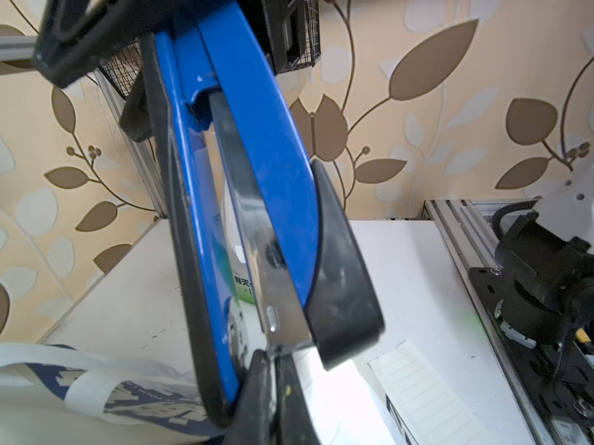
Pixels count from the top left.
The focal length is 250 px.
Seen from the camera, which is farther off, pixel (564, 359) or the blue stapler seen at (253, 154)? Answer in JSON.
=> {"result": "pixel (564, 359)"}
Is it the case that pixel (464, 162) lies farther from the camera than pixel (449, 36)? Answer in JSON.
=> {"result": true}
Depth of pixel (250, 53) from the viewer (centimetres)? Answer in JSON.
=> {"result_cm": 7.7}
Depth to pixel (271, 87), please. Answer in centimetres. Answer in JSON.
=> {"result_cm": 7.3}
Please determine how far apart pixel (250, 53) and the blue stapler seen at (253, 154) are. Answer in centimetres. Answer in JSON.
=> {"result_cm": 3.2}
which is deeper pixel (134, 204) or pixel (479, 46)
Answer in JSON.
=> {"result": "pixel (134, 204)"}
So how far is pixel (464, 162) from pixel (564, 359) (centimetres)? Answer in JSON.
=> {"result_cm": 37.7}
